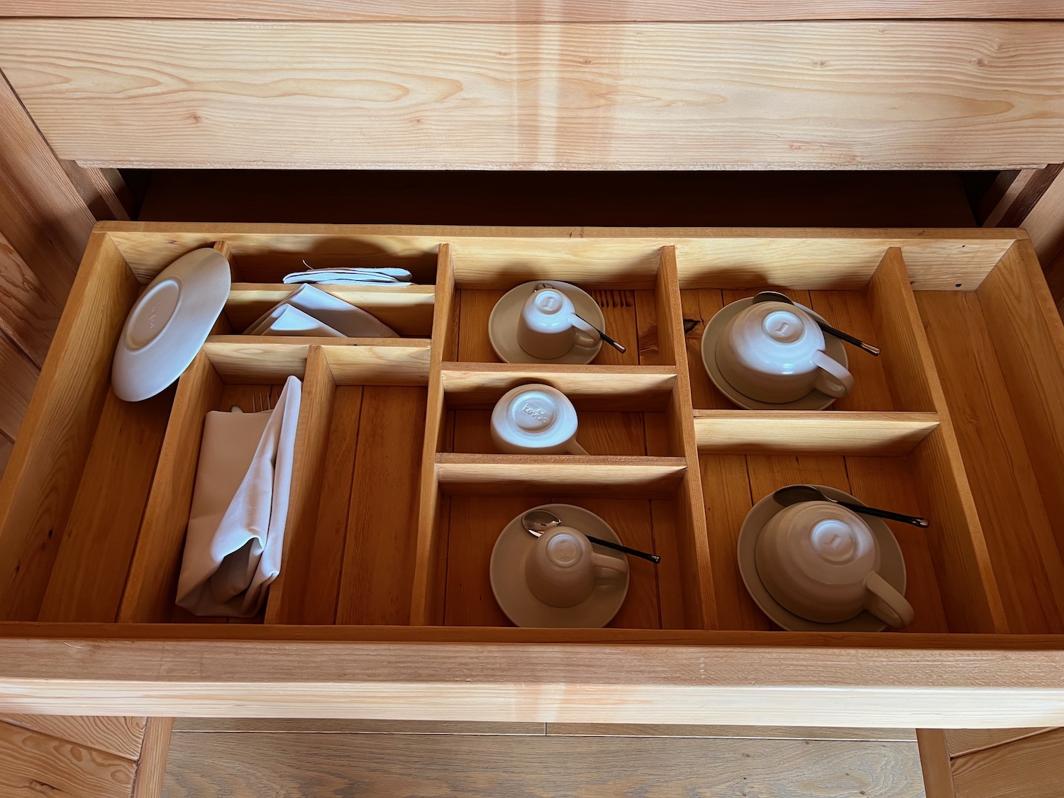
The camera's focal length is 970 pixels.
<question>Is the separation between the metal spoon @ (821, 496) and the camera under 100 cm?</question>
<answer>Yes.</answer>
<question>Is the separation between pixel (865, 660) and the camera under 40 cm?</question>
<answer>No.</answer>
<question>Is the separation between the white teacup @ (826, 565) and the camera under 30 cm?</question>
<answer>No.</answer>
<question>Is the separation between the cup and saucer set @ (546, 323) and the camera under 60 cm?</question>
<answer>No.</answer>
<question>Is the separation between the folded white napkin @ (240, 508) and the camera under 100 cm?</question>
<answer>Yes.</answer>
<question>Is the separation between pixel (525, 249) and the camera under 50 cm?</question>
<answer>No.</answer>
